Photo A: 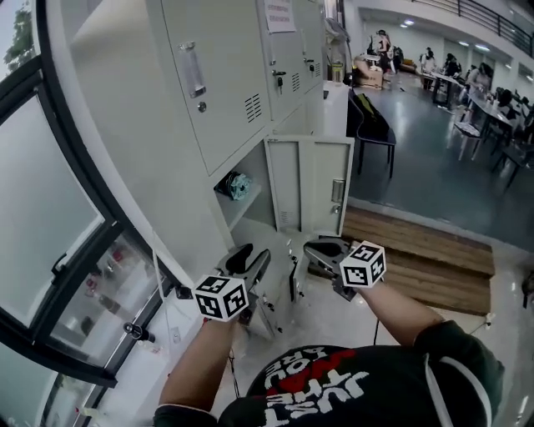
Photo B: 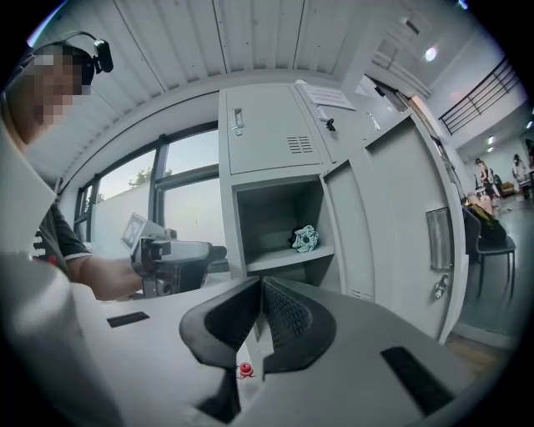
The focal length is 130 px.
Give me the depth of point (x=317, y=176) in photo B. approx. 13.2 inches
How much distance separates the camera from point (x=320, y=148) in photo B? approx. 13.4 inches
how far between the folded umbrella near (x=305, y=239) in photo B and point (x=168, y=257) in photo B approx. 13.7 inches
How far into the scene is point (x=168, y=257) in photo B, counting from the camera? approx. 6.0 inches
